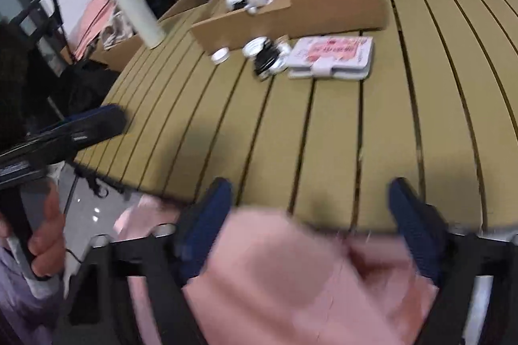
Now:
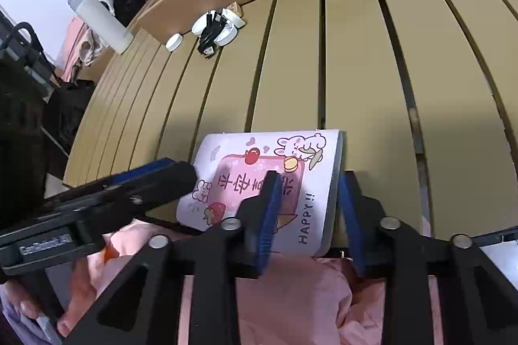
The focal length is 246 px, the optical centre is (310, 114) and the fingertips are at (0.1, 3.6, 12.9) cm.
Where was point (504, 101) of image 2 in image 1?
[479, 147]
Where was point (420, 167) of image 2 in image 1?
[420, 188]
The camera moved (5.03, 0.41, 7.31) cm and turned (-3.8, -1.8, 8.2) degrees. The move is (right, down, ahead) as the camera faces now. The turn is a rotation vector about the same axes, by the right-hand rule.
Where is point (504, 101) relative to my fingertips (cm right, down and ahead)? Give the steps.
Same point in image 1: (479, 147)
Lens distortion: too large to triangulate
Depth ≈ 11.7 cm
Right of the camera ≈ 12.1 cm
Down from the camera ≈ -0.8 cm
From the fingertips = (right, down, depth) − fingertips = (12.1, -0.8, 11.7) − (0.1, 3.6, 12.9) = (12.0, -4.4, -1.2) cm
Would the fingertips close on that exact spot? no
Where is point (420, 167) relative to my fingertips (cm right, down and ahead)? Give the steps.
Same point in image 1: (420, 188)
Lens distortion: too large to triangulate
Depth ≈ 12.5 cm
Right of the camera ≈ 6.1 cm
Down from the camera ≈ 2.9 cm
From the fingertips = (right, down, depth) − fingertips = (6.1, 2.9, 12.5) − (0.1, 3.6, 12.9) = (6.0, -0.7, -0.4) cm
Would the fingertips close on that exact spot? no
